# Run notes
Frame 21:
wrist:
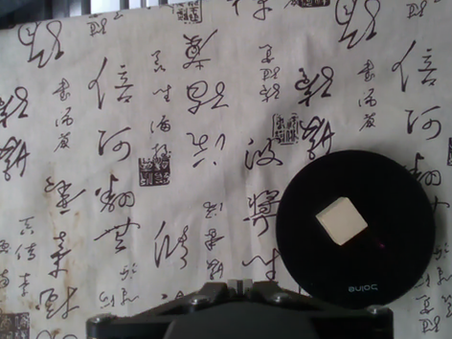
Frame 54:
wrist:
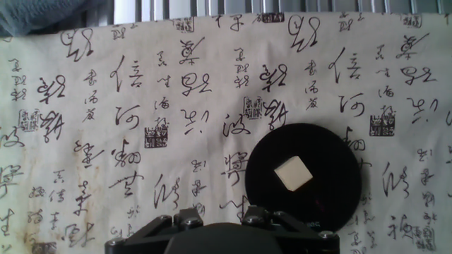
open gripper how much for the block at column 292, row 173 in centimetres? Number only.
3

